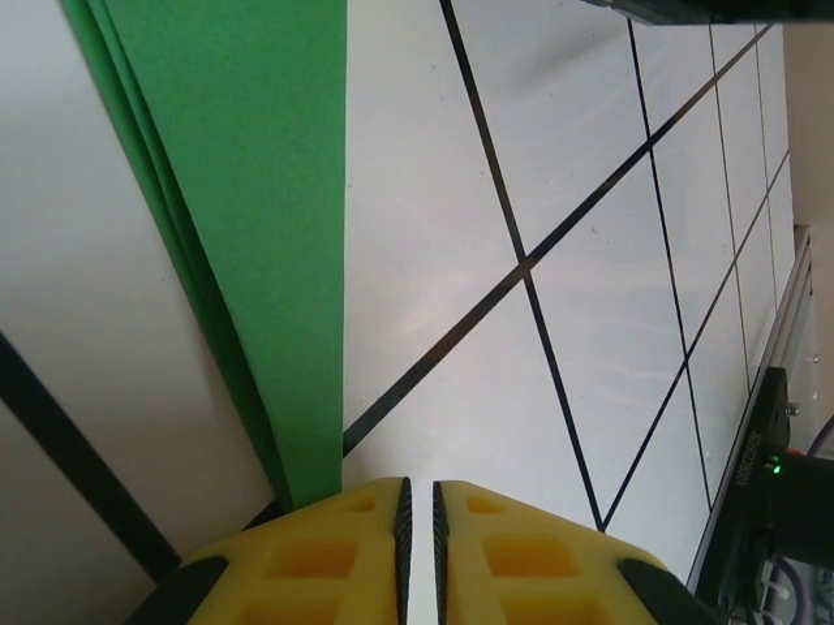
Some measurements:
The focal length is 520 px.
In the wrist cam view, is the green sheet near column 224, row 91 up or down from where the gripper points, and by how much?
A) up: 0.07 m
B) down: 0.07 m
Answer:
A
How far is the green sheet from me, looking through this camera?
A) 0.07 m
B) 0.15 m
Answer:
A
teleop check: sideways distance from claw to the green sheet?
A) left: 0.03 m
B) right: 0.03 m
Answer:
A
